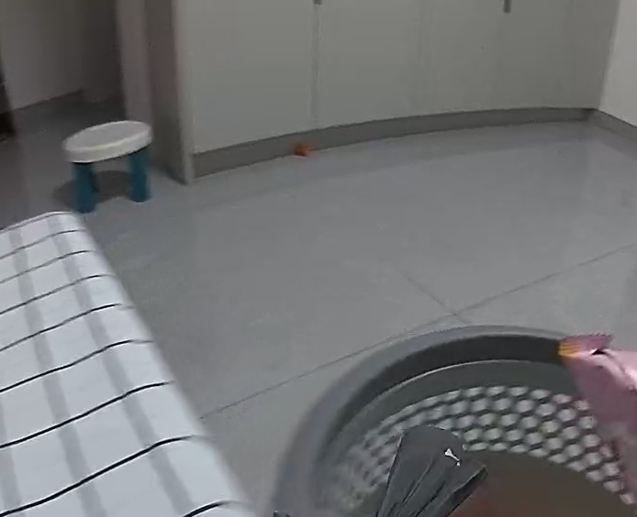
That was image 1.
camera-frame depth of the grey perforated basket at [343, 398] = 25 cm
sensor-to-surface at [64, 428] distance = 27 cm
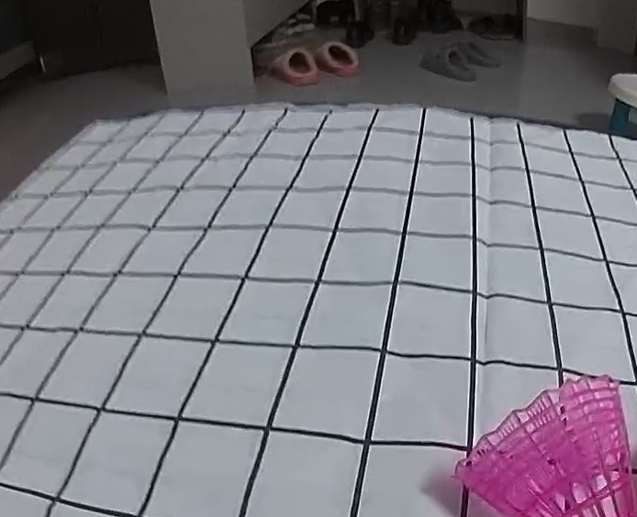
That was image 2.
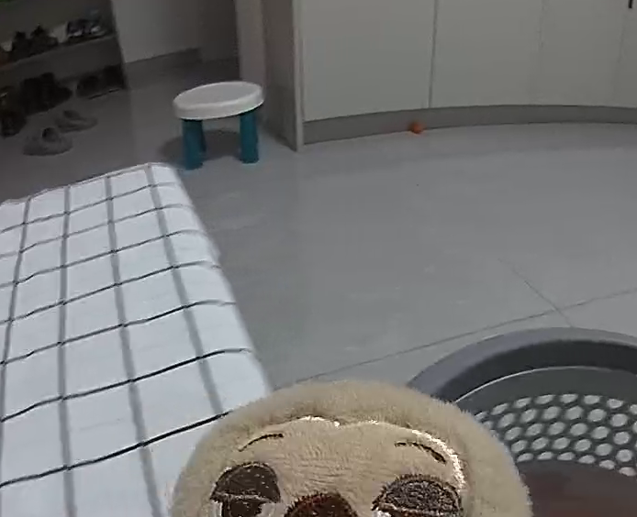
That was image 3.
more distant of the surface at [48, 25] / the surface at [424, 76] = The surface at [48, 25]
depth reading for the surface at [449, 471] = 9 cm
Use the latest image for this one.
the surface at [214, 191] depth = 149 cm
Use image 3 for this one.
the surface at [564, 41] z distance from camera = 176 cm
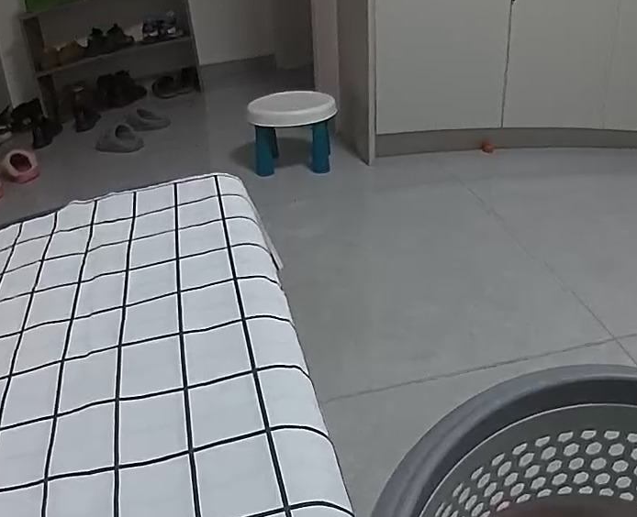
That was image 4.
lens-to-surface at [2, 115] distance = 255 cm
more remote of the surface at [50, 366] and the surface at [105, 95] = The surface at [105, 95]
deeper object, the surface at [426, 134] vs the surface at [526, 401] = The surface at [426, 134]
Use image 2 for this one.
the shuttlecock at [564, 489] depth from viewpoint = 15 cm
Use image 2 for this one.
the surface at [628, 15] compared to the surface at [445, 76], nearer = The surface at [445, 76]
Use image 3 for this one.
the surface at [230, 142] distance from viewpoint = 176 cm
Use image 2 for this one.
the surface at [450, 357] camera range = 23 cm
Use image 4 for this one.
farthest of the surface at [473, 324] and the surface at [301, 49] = The surface at [301, 49]
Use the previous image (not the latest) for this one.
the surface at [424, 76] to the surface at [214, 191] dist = 74 cm
